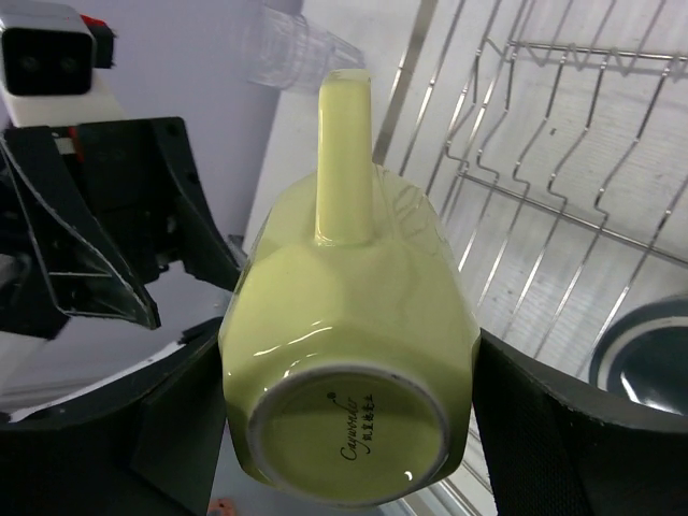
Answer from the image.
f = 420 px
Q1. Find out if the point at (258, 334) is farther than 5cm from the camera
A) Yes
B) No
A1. A

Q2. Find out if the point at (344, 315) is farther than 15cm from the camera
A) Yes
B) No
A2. B

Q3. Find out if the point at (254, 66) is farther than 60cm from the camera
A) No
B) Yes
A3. A

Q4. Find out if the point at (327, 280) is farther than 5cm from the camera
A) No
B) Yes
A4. B

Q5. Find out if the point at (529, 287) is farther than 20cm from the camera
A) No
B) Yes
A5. B

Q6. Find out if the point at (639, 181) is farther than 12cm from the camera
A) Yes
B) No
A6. A

